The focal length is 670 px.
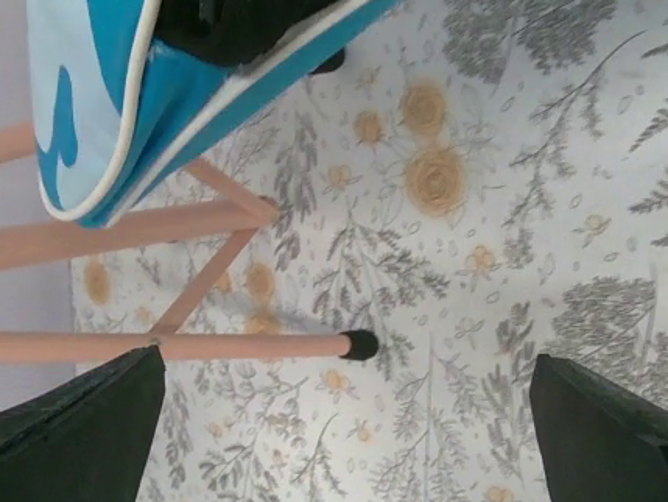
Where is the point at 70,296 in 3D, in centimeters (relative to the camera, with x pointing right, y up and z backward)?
(-25.1, -4.5, -64.5)

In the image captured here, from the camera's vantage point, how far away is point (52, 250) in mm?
325

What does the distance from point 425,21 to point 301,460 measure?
1.023ft

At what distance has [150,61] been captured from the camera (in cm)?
15.7

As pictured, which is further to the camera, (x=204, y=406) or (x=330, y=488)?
(x=204, y=406)

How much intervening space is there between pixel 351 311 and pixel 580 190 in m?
0.167

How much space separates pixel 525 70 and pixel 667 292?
0.434ft

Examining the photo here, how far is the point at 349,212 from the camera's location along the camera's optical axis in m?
0.428

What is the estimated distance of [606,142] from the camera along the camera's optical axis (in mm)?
328

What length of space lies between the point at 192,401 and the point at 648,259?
376 mm

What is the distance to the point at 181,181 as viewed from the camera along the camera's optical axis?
0.517m

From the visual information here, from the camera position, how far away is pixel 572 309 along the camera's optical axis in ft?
1.148

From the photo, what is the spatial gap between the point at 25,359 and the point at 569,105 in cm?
27.9

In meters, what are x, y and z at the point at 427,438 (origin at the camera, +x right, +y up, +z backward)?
(0.060, -0.119, -0.418)

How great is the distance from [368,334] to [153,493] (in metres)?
0.315

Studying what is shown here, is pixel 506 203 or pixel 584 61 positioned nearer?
pixel 584 61

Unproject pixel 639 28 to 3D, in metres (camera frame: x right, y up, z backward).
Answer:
(0.142, 0.103, -0.312)

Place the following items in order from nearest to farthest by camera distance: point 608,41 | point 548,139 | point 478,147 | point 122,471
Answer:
point 122,471, point 608,41, point 548,139, point 478,147

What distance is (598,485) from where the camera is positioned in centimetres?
10.9

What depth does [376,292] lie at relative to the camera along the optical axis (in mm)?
424

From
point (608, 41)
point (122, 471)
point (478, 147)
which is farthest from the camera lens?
point (478, 147)

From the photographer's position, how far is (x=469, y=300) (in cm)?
38.6

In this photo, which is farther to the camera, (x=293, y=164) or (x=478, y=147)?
(x=293, y=164)
